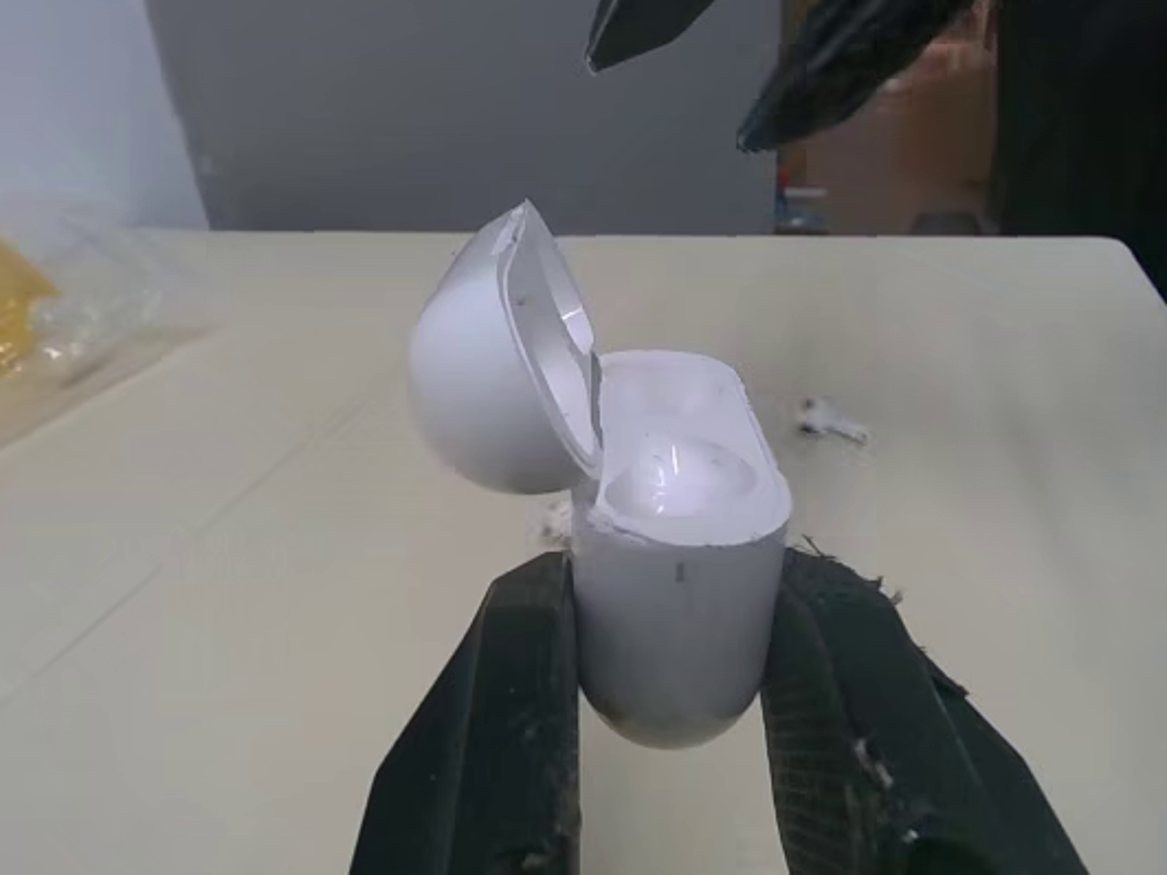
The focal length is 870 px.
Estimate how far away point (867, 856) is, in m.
0.062
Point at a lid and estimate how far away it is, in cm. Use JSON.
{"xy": [504, 374], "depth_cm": 7.7}
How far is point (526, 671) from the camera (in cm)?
7.2
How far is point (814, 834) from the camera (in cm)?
7.2
